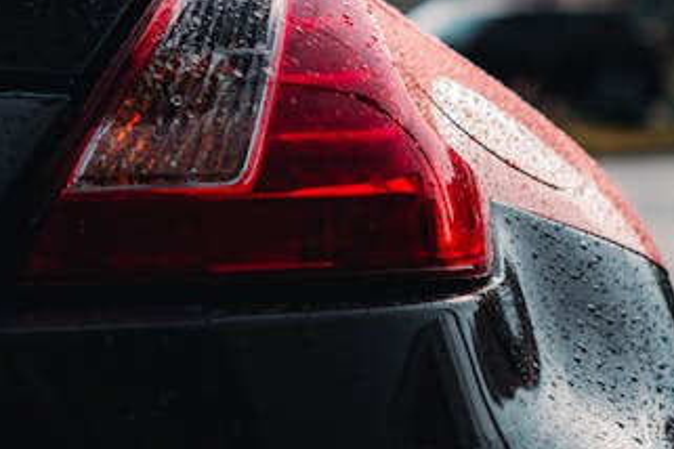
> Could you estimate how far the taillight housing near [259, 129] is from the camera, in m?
2.199m
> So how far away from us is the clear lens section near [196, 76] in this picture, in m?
2.200m
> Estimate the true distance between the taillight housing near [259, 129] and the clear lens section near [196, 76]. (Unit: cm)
5.8cm
